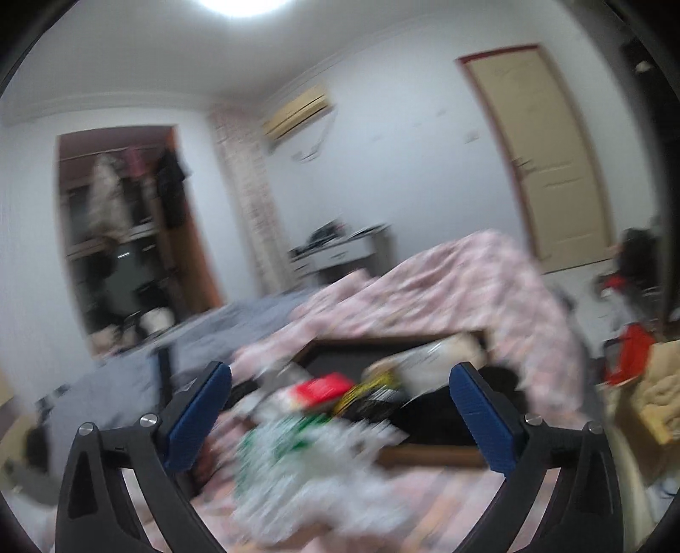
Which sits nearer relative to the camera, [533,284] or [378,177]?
[533,284]

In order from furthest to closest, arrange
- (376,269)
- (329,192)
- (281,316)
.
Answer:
1. (329,192)
2. (376,269)
3. (281,316)

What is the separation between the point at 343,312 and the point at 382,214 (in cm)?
179.1

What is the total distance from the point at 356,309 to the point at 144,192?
2.360 metres

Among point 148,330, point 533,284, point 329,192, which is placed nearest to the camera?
point 533,284

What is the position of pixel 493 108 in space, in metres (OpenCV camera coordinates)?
(1.214, -1.423, 1.390)

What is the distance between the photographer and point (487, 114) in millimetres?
1439

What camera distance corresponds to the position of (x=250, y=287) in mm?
2019

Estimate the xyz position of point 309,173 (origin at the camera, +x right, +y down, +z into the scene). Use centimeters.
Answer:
(-27.7, -115.8, 237.2)

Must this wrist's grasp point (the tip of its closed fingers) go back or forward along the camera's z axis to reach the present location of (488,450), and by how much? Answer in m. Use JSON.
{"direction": "back", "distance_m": 0.064}

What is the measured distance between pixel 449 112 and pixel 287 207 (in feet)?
6.010

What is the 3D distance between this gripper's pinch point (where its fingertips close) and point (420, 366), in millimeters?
166

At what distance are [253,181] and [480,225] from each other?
1924 mm

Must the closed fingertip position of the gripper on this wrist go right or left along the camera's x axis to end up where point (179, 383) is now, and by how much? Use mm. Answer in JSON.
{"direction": "left", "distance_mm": 339}

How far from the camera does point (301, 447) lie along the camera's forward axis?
0.185 m

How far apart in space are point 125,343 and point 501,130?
3.259 meters

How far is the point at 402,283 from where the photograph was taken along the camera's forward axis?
0.634 meters

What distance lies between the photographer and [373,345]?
16.47 inches

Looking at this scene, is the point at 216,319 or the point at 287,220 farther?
the point at 287,220

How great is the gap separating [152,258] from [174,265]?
0.410m

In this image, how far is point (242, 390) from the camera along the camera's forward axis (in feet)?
0.897

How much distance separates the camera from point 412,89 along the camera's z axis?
5.381 feet

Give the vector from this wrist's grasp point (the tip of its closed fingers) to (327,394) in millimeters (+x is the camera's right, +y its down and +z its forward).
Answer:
(-13, 89, 177)

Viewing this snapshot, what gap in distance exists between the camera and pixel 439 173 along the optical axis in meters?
1.831

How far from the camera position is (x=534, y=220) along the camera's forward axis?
156.2 centimetres

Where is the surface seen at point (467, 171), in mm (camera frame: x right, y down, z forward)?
(1015, -943, 1713)

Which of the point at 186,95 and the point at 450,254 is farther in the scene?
the point at 186,95
